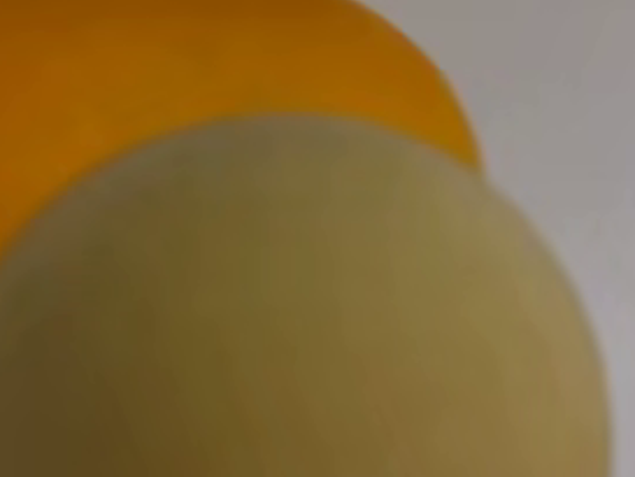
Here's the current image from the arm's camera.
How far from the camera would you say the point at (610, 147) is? Around 10.7 inches.
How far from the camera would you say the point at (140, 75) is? Around 7.5 inches.
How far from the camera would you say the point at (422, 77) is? Around 8.5 inches.
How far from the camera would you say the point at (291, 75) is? Around 7.9 inches.
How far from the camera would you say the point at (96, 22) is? Around 7.6 inches.
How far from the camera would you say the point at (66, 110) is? Around 7.3 inches.
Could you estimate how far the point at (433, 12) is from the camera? Around 10.3 inches.
